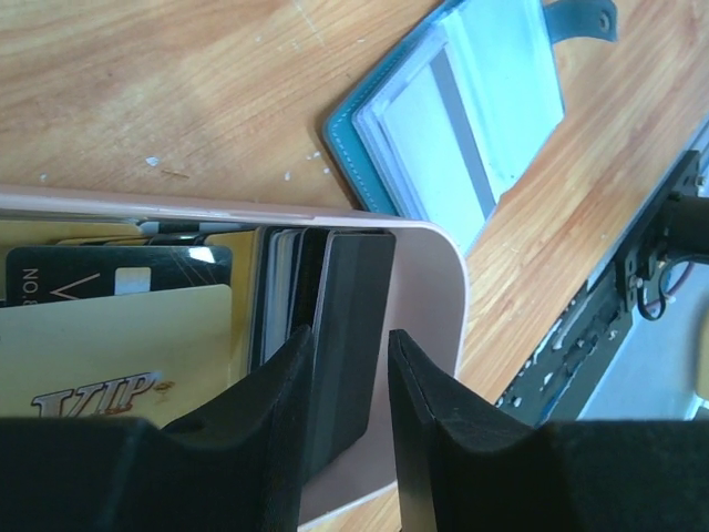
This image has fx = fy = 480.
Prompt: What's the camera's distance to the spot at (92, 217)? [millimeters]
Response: It's 113 mm away.

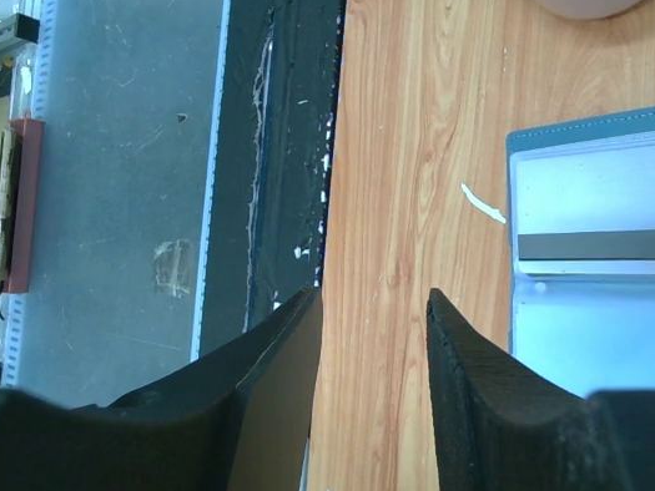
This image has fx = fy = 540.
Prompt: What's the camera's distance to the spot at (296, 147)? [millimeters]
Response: It's 377 mm away.

